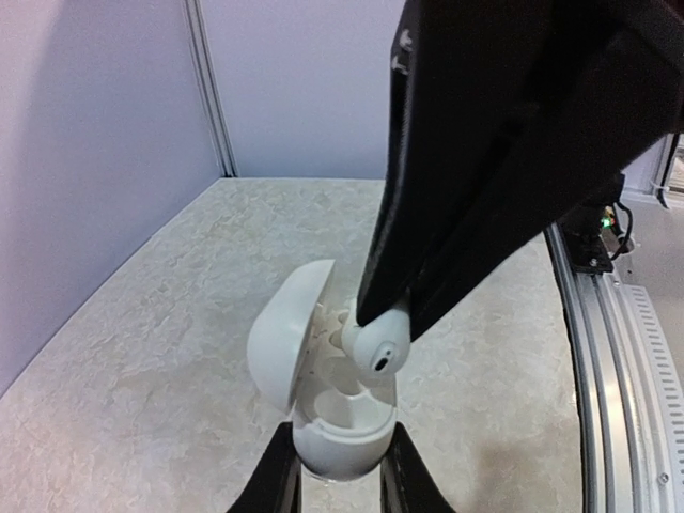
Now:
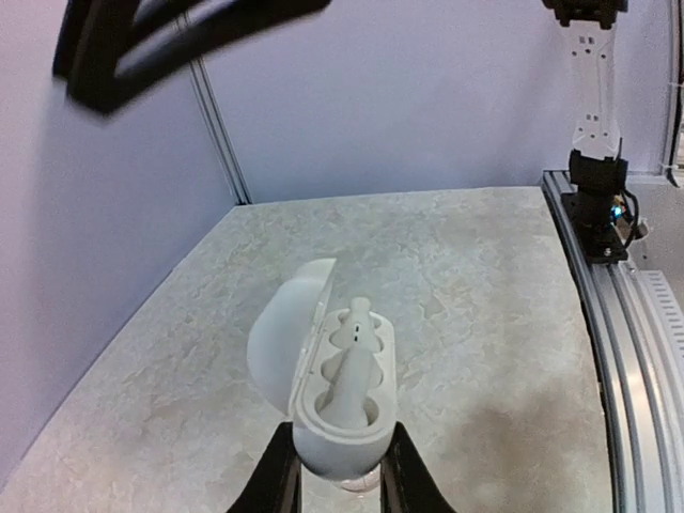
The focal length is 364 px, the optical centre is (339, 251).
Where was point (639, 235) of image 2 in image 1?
[626, 250]
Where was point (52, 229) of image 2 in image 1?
[33, 183]
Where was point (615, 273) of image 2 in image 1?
[599, 283]
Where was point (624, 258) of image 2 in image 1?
[609, 270]
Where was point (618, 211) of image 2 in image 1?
[607, 222]
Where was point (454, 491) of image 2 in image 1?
hidden
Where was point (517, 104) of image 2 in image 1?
hidden
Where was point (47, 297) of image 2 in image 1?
[21, 254]
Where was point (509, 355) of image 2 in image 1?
[488, 354]
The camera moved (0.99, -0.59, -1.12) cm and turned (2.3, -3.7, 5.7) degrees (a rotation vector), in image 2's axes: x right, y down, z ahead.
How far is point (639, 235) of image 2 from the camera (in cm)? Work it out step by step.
Same point in image 1: (626, 250)
Lens distortion: too large to triangulate
Estimated depth: about 43.5 cm
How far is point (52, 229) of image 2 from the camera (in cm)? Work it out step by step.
Same point in image 1: (33, 183)
Lens distortion: too large to triangulate
Estimated depth: about 45.4 cm
